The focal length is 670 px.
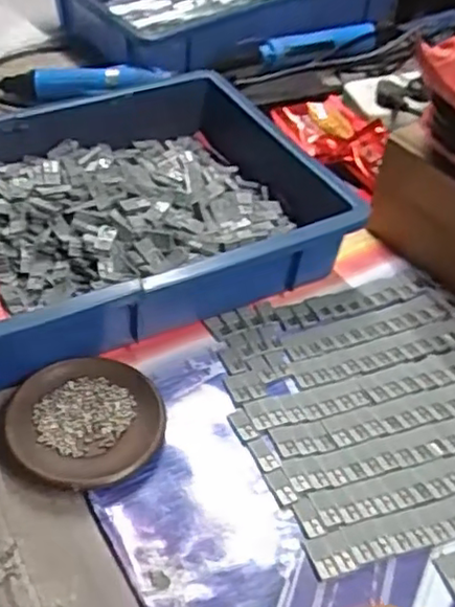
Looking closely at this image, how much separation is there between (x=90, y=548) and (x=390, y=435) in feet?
0.77

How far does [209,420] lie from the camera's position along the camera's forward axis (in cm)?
51.0

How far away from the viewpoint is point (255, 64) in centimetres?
89.9

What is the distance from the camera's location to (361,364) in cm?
55.9

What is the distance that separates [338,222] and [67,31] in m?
0.59

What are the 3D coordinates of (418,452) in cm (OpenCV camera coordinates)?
(14.0, 11.1, 49.9)

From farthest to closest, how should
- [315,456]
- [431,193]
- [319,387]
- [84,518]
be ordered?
[431,193]
[319,387]
[315,456]
[84,518]

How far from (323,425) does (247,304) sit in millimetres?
138

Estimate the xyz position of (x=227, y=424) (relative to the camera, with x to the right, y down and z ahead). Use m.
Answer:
(0.000, 0.092, 0.505)

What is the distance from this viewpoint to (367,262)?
0.65 metres

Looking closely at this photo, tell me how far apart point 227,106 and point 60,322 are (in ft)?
1.20

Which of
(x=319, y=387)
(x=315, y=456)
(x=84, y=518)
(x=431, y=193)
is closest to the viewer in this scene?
(x=84, y=518)

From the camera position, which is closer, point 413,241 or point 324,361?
point 324,361

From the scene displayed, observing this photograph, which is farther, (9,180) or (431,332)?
(9,180)

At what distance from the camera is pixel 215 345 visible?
55.8cm

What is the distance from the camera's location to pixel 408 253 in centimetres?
66.1

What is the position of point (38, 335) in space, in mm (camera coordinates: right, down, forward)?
(-137, 23, 475)

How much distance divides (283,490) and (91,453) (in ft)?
0.46

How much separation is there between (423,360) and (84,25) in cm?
69.8

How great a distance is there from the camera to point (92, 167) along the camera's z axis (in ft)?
2.19

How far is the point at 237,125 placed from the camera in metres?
0.73

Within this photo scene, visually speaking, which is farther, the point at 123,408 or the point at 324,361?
the point at 324,361

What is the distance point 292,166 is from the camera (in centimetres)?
68.5
